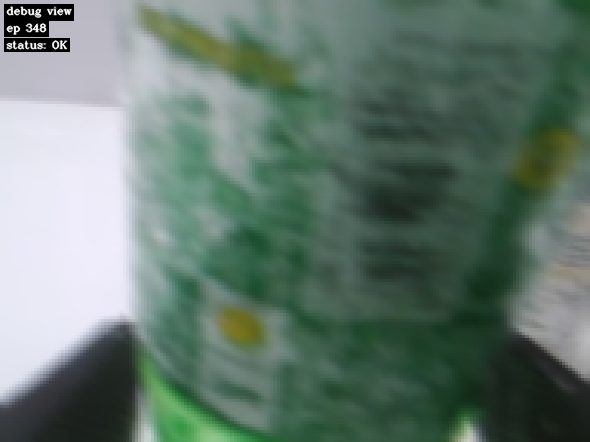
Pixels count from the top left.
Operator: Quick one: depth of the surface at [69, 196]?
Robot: 272 mm.
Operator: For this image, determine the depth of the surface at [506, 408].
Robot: 107 mm.
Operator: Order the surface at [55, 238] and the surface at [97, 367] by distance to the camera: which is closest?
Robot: The surface at [97, 367].
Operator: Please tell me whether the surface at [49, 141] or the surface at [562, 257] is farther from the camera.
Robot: The surface at [49, 141].
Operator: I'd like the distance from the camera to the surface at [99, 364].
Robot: 96 mm.
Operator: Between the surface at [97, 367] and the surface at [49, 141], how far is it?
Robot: 242 mm.
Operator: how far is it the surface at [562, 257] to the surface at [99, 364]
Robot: 121 mm.
